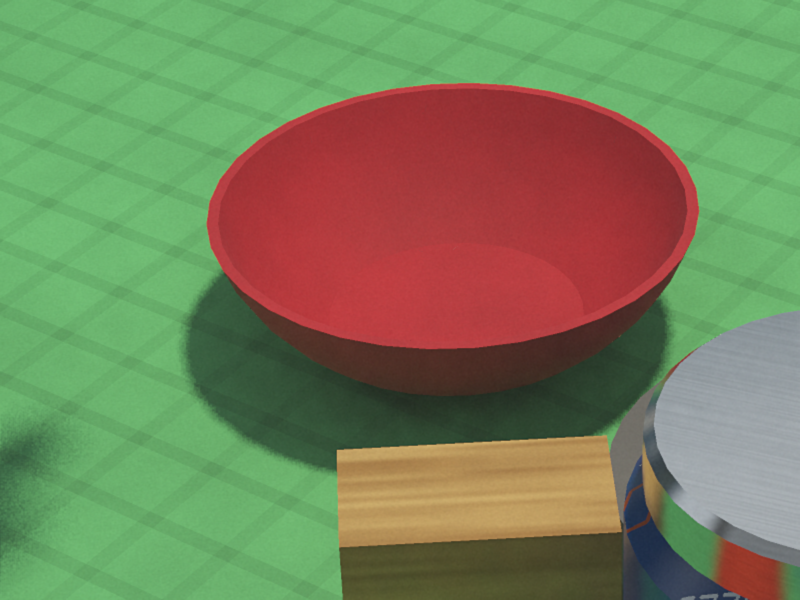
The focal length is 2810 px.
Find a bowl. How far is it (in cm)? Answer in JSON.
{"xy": [453, 233], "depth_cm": 76.8}
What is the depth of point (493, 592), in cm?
59.6
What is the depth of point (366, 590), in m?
0.595
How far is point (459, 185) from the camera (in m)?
0.772
